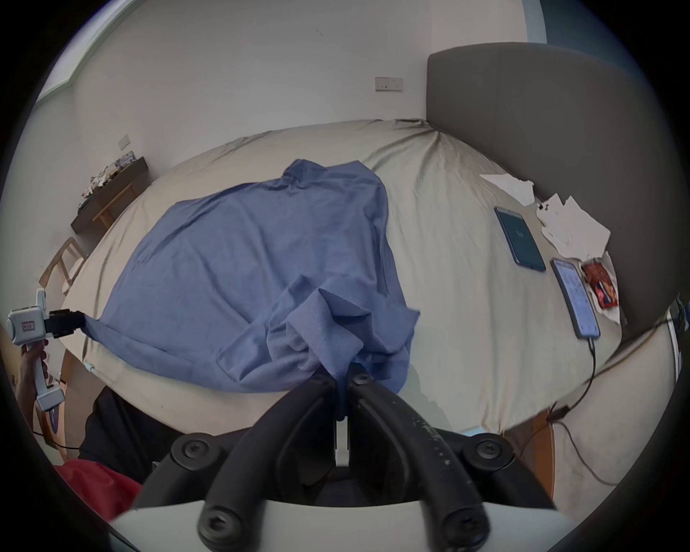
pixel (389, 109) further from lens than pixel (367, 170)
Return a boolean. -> True
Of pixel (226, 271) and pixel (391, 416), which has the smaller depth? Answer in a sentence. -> In the depth comparison of pixel (226, 271) and pixel (391, 416), the closer one is pixel (391, 416).
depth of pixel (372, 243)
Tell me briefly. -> Looking through the camera, pixel (372, 243) is about 29.3 centimeters away.
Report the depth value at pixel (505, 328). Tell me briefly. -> Pixel (505, 328) appears at a camera distance of 19.9 centimeters.
